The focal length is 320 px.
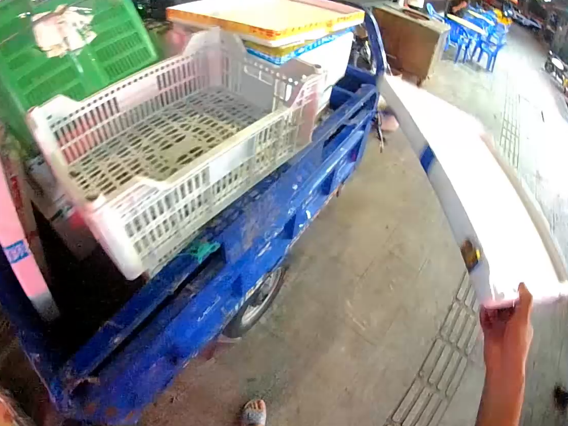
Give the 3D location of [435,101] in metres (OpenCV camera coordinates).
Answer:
(0.445, -0.319, 0.793)

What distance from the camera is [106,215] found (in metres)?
0.38

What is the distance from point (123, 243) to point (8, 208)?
0.42 meters

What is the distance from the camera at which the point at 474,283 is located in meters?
0.41

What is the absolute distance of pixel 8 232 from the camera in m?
0.55

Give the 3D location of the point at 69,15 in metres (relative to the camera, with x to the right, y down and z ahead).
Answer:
(-0.484, -0.474, 0.497)

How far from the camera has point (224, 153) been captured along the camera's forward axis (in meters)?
0.52

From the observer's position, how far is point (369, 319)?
1722mm

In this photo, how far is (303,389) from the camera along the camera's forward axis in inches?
54.76

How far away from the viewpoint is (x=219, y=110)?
0.80m

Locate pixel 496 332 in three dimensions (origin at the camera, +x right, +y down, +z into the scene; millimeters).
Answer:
(345, 183, 390)

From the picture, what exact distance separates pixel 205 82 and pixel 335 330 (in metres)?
1.42

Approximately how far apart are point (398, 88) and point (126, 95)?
25.76 inches

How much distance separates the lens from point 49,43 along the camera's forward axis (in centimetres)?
48.3

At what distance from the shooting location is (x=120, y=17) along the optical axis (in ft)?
1.95
